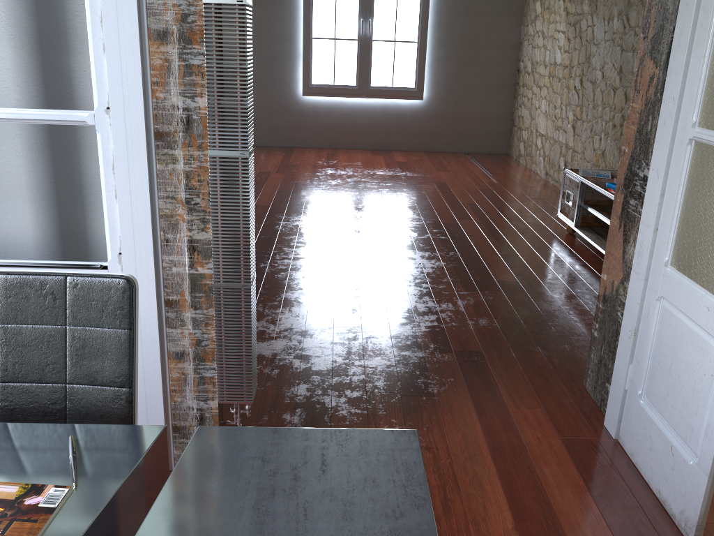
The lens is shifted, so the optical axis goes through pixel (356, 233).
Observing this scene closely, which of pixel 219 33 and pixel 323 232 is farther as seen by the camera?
pixel 323 232

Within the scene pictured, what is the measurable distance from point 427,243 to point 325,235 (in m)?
0.76

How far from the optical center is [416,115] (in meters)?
8.24

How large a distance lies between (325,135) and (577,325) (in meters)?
5.56

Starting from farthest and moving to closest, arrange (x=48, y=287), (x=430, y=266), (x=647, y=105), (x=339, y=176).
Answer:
(x=339, y=176) > (x=430, y=266) > (x=647, y=105) > (x=48, y=287)

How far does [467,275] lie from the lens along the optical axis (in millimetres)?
3929

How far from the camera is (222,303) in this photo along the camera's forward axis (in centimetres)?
185

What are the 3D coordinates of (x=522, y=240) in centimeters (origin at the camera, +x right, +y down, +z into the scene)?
(125, 5, 468)

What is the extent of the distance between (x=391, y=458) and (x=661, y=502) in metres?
1.34

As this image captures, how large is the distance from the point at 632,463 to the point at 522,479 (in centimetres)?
43

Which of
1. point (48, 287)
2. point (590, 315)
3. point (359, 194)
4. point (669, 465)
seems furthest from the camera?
point (359, 194)

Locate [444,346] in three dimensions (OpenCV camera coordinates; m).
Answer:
(0.42, 0.55, 2.99)

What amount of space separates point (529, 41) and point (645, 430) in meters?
6.35

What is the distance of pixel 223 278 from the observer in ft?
6.01

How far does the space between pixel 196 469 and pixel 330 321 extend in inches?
83.4

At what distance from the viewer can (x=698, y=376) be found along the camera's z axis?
6.04 feet

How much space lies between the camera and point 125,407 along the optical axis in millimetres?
1287

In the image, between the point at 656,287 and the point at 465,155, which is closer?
the point at 656,287

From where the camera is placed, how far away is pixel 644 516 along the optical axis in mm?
1949

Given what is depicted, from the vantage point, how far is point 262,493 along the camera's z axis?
105cm

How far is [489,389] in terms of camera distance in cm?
263

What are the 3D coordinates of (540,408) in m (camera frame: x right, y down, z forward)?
(0.74, 0.71, 2.51)
